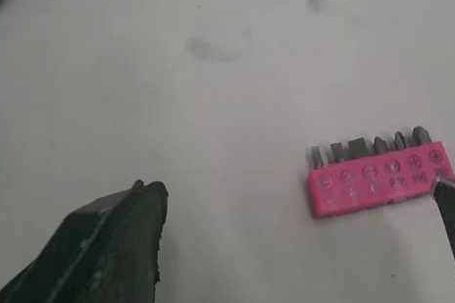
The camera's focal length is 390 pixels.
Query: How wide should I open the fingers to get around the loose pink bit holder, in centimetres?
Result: 2 cm
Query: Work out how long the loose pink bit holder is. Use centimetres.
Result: 5 cm
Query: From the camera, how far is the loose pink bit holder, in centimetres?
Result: 13 cm
